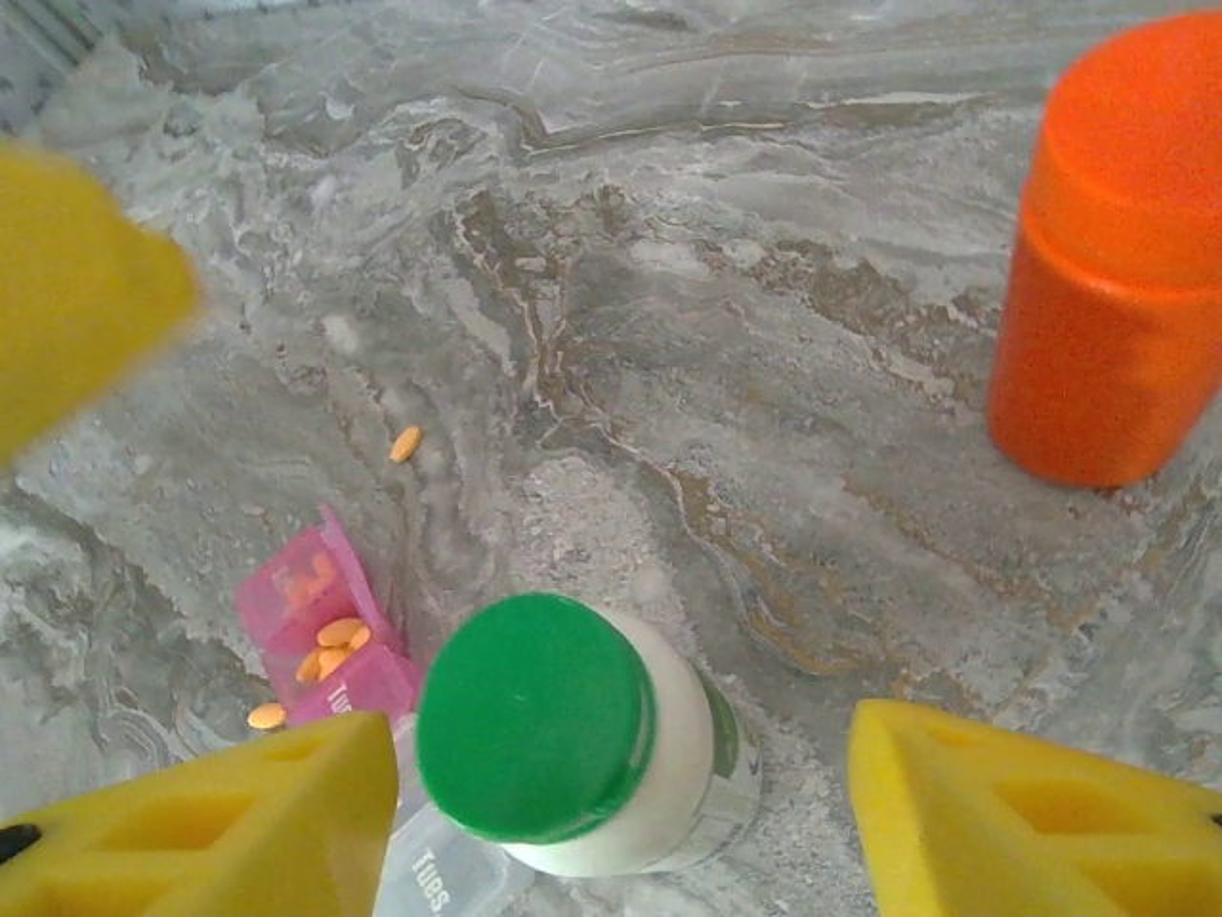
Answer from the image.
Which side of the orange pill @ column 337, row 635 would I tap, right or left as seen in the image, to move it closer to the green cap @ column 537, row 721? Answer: left
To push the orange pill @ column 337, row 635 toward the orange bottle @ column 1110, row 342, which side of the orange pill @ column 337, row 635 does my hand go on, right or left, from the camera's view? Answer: left
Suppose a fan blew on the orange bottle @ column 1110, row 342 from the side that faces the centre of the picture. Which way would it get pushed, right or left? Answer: right
